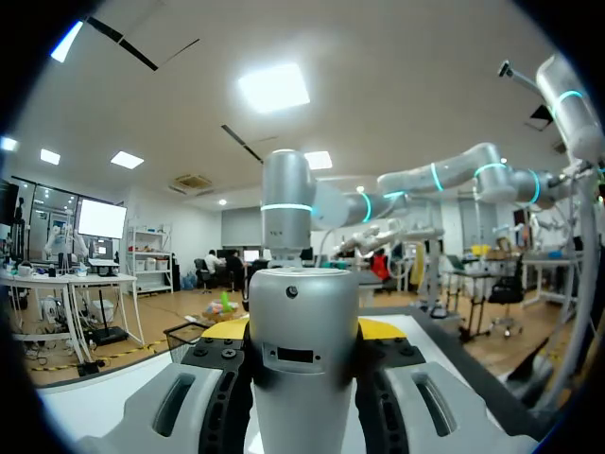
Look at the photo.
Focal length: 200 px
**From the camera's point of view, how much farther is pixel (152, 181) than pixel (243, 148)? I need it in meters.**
0.58 m

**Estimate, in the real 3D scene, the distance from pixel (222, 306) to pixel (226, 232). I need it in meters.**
3.50 m

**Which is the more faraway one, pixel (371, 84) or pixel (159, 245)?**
pixel (159, 245)

